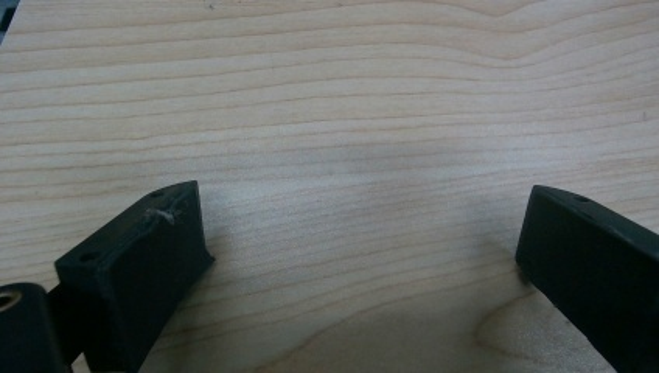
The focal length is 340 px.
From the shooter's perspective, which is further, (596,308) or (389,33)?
(389,33)

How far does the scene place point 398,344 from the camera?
89 millimetres

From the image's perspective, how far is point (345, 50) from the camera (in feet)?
0.438

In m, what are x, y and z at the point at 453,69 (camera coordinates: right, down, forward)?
(0.048, -0.045, 0.130)

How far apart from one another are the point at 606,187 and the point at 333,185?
89mm

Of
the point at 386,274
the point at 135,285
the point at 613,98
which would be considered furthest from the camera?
the point at 613,98

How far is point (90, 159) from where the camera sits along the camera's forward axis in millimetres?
112

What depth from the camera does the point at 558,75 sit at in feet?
0.422

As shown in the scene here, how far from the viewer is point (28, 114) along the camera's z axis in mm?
120

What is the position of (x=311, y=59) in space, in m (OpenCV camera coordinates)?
(-0.007, -0.050, 0.131)

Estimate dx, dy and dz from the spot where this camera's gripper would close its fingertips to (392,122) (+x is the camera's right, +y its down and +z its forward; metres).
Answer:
(0.013, -0.030, 0.005)

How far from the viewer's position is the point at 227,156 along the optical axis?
11.3 centimetres

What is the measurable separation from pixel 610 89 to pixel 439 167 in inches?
3.02

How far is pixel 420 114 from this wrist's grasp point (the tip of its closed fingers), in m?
0.041

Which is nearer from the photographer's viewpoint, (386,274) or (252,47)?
(386,274)

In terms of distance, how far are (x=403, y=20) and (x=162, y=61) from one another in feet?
0.325

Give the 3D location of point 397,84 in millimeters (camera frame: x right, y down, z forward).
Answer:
(25, -38, 126)

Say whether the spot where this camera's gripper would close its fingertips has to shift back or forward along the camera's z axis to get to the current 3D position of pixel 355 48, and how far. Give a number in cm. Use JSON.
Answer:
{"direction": "forward", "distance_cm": 2.0}

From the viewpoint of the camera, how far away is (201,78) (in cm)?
12.7

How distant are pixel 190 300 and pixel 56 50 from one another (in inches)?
4.65

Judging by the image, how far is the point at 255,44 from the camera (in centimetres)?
13.5

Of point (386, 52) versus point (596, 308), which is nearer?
point (596, 308)

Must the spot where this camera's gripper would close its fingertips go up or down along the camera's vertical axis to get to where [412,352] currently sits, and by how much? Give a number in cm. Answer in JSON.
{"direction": "down", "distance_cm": 3.6}

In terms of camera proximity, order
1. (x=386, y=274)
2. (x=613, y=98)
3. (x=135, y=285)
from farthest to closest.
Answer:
(x=613, y=98), (x=386, y=274), (x=135, y=285)

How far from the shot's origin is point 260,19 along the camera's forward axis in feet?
0.463

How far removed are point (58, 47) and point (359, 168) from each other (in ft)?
0.430
